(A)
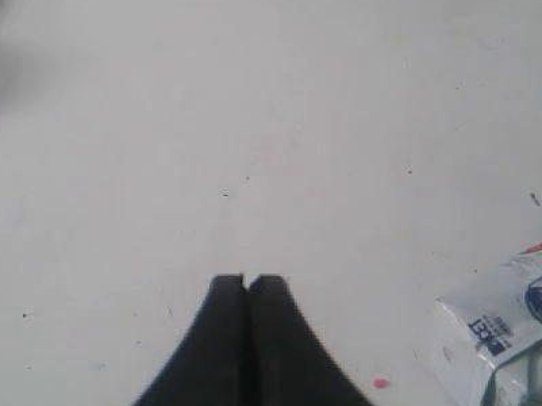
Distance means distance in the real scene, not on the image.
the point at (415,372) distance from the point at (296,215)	9.0 cm
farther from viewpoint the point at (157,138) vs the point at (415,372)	the point at (157,138)
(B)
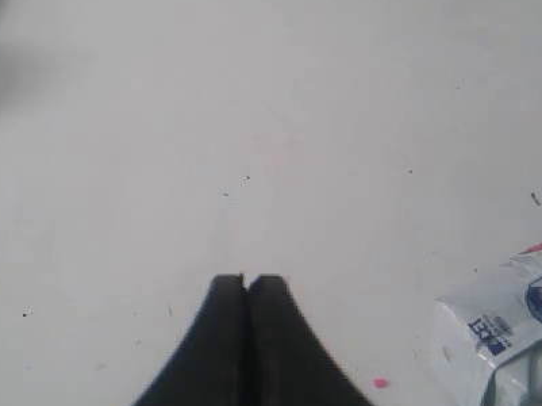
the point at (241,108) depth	37.2 cm
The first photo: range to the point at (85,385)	26.1 cm
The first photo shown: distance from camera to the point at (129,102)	38.9 cm
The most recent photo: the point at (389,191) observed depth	31.5 cm
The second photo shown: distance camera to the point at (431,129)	34.2 cm
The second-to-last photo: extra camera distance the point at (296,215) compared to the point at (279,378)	22.5 cm
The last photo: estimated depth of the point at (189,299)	28.3 cm
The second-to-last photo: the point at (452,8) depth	42.1 cm
